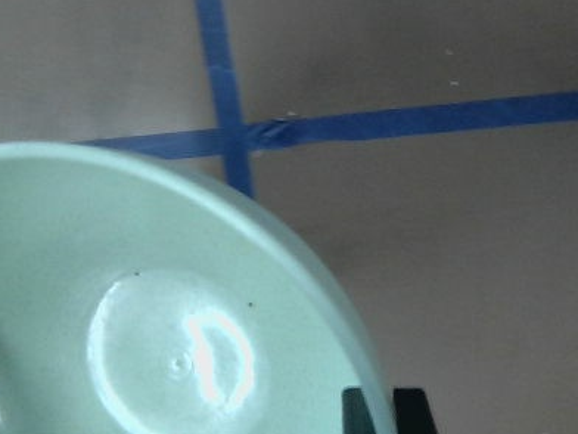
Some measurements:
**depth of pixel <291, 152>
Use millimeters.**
Close to 247 millimeters.

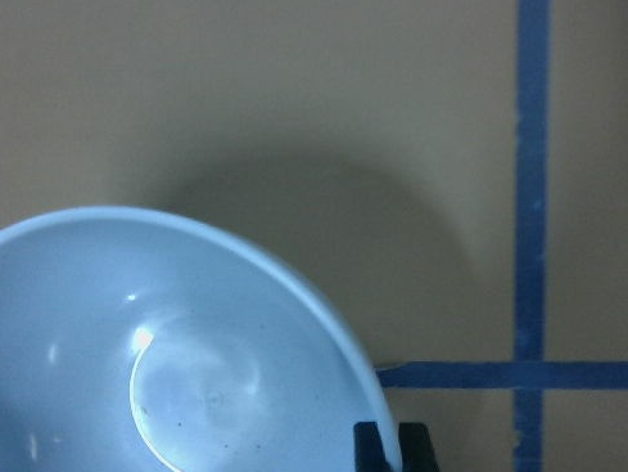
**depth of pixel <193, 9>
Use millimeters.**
Close to 185 millimeters.

